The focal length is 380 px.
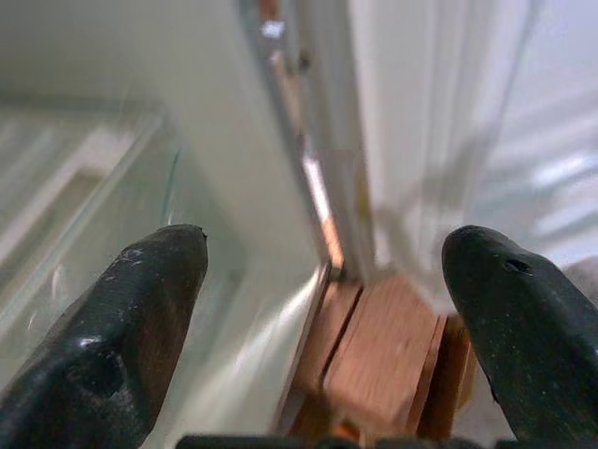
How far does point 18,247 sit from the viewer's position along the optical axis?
19.7 centimetres

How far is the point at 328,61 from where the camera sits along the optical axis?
212 millimetres

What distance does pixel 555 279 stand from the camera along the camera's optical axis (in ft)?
0.230

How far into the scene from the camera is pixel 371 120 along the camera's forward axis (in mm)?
243

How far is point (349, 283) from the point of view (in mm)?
448

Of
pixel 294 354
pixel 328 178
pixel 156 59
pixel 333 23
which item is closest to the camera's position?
pixel 333 23

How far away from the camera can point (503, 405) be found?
3.05 inches

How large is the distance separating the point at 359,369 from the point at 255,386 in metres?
0.117

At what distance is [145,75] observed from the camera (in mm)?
251

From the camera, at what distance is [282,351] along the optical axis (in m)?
0.372

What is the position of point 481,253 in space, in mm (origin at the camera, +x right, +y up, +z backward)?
(41, -7, -87)

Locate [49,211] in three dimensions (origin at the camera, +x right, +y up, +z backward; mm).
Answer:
(-138, 6, -208)

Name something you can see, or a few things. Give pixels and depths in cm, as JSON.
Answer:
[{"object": "wooden blocks", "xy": [374, 351], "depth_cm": 41.5}]

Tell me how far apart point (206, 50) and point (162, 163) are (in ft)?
0.307

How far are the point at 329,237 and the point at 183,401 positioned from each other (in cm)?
20.8

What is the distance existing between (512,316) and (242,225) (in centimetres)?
33.6

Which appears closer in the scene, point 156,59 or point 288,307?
point 156,59

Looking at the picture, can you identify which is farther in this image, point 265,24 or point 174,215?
point 174,215
